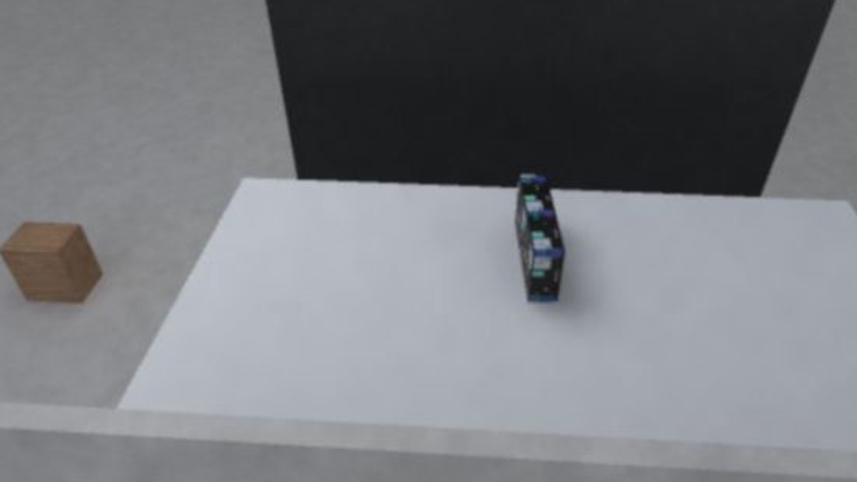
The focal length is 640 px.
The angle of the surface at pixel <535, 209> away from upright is 90 degrees.
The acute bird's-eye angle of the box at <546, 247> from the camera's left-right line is 90 degrees.
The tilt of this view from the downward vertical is 50 degrees.
